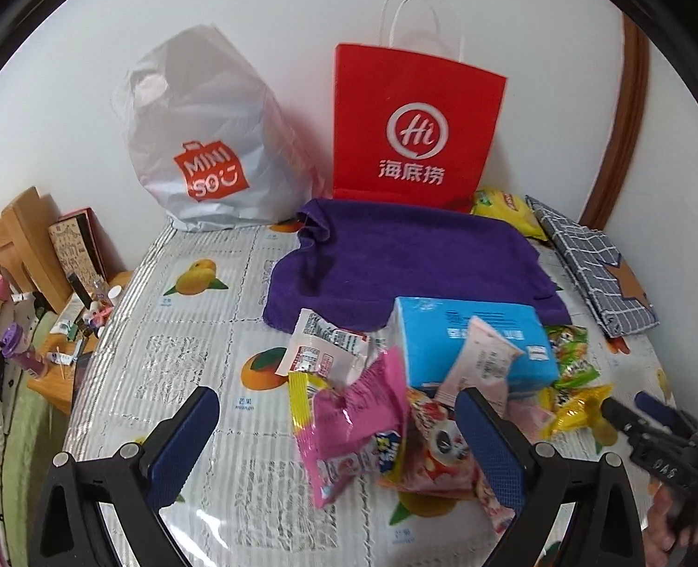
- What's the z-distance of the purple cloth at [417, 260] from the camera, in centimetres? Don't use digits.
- thirty-eight centimetres
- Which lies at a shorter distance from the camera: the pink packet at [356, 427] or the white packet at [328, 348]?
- the pink packet
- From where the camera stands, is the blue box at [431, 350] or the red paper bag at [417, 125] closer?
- the blue box
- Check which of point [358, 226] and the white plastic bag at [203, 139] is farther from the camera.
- point [358, 226]
